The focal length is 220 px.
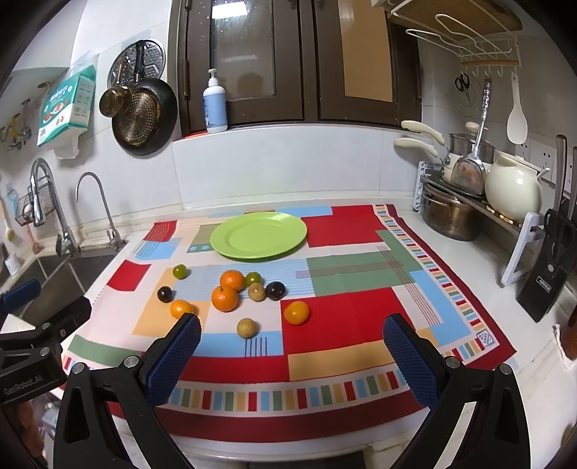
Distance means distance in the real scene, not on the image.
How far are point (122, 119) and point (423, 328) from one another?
0.794m

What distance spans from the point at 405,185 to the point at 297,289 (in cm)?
49.7

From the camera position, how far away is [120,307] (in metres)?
0.304

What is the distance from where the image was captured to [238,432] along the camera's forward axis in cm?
16.2

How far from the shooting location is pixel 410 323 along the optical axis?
27.3 cm

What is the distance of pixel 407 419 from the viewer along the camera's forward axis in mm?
158

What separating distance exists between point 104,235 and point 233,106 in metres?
0.607

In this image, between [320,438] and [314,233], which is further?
[314,233]

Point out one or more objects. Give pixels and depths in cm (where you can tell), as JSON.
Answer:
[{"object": "green plate", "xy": [259, 235], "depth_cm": 50.9}, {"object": "cream kettle", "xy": [512, 191]}, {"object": "colourful cloth", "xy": [346, 318], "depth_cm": 29.5}, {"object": "knife block", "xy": [548, 285]}]

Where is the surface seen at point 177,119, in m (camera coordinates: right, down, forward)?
(-0.322, -0.362, 0.490)

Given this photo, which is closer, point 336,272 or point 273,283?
point 273,283

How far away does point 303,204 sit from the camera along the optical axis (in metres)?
0.600

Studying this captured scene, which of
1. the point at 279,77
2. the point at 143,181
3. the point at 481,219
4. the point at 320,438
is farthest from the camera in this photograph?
the point at 143,181

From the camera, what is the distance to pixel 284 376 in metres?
0.223

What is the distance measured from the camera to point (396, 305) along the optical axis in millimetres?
308

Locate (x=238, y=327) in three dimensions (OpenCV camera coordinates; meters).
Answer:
(-0.068, 0.101, 0.266)

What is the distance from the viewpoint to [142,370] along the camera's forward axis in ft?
0.186

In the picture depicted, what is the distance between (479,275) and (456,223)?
15.9cm
